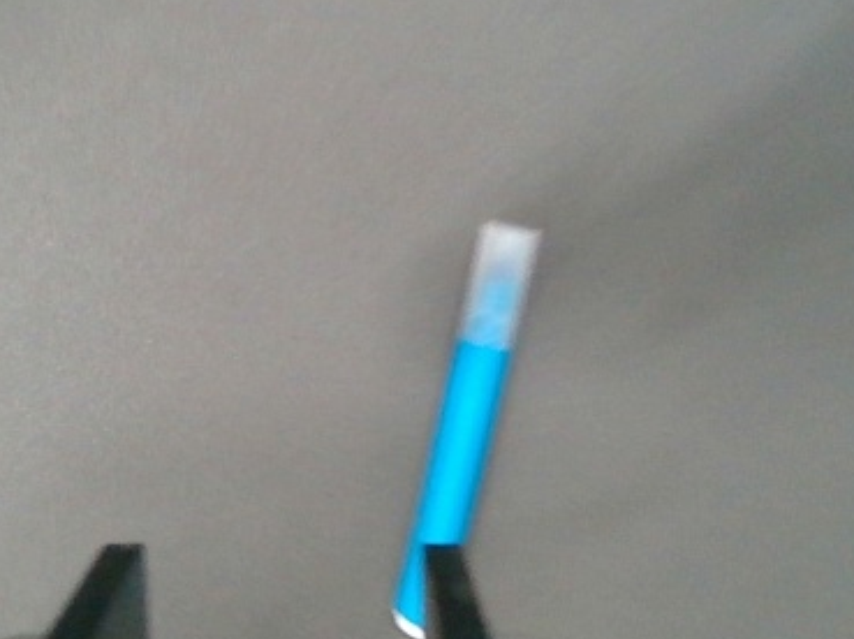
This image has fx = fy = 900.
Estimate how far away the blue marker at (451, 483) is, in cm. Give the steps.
True span ≈ 13.6 cm
Opposite edges: (416, 637), (512, 224)
Apparent span = √((512 − 416)² + (637 − 224)²) = 424 px
Distance from the camera = focal length × true span / apparent span = 900 × 13.6 / 424 = 28.9 cm
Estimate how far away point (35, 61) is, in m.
0.26
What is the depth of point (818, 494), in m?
0.27
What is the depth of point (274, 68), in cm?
25.5
